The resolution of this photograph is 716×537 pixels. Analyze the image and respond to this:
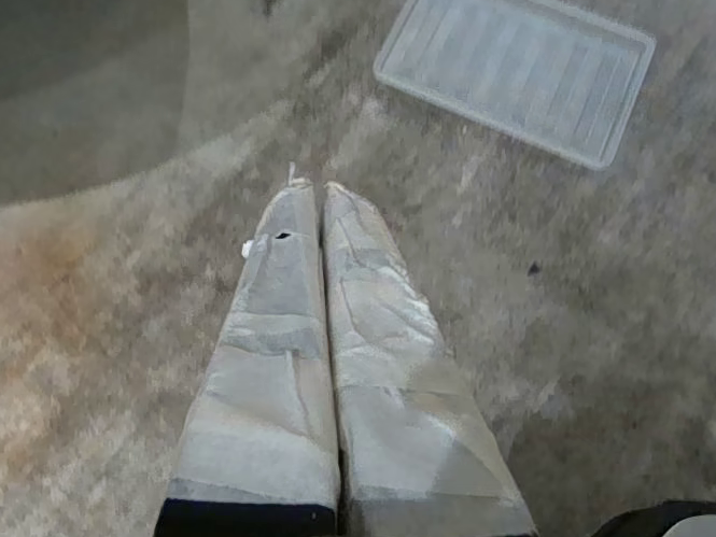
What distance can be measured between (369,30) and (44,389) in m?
0.524

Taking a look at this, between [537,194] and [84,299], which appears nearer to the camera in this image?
[84,299]

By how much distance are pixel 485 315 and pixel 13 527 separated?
0.484m

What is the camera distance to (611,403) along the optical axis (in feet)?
2.288

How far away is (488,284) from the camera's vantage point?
0.719 metres

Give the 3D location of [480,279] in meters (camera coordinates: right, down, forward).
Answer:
(0.117, 0.010, 0.720)

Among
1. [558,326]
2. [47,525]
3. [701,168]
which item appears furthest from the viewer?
[701,168]

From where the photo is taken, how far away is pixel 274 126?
29.44 inches

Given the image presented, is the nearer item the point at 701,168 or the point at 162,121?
the point at 162,121

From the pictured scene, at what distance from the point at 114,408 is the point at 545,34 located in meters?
0.617

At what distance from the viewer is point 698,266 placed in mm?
749

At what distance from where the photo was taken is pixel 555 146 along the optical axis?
0.773m

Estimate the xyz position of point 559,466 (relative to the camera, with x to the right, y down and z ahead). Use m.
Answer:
(0.178, 0.179, 0.674)

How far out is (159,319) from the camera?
67.1 cm

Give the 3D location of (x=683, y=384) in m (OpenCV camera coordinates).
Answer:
(0.299, 0.108, 0.710)

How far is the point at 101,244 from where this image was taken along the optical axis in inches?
27.03

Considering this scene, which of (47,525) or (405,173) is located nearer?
(47,525)

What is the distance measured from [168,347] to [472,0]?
522 mm

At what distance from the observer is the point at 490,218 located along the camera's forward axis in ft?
2.431

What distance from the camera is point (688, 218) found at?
2.507 feet

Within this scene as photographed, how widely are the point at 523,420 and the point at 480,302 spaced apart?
11.6 centimetres

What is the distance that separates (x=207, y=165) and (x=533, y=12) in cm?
41.4

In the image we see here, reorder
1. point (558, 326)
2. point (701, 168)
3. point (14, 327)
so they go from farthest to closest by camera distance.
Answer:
point (701, 168) → point (558, 326) → point (14, 327)
